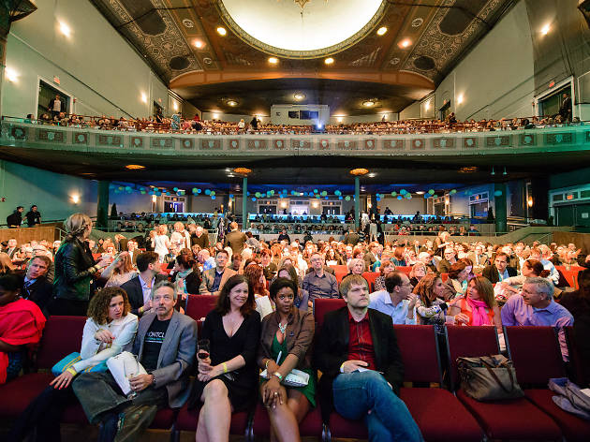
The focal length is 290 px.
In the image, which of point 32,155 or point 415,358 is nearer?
point 415,358

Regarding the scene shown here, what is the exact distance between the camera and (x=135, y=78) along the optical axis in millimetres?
16469

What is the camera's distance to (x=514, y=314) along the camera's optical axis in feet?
8.81

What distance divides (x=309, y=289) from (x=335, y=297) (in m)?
0.36

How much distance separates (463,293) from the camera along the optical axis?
11.1 feet

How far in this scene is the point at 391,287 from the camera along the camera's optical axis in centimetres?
276

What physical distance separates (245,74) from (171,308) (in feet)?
64.4

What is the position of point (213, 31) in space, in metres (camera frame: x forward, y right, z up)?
(15.71, -4.37, 10.11)

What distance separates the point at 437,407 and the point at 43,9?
54.3 feet

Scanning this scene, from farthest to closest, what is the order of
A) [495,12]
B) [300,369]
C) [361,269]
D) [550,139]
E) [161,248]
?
[495,12], [550,139], [161,248], [361,269], [300,369]

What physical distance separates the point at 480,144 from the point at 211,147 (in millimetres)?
10968

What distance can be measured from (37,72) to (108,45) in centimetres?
446

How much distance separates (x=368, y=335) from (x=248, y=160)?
11788mm

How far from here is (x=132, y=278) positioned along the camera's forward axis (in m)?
3.16

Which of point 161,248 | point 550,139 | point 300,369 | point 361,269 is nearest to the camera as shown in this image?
point 300,369

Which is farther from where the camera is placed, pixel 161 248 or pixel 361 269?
pixel 161 248

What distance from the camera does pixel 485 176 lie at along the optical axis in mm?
14664

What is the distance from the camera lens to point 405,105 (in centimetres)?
2220

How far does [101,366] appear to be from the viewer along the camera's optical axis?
2.07 m

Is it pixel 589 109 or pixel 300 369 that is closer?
pixel 300 369

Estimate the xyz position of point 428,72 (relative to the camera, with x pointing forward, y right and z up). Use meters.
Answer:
(18.67, 8.46, 9.41)

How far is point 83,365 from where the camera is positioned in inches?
80.6

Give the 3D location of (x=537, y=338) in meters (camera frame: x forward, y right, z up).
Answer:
(2.34, 1.92, -0.93)
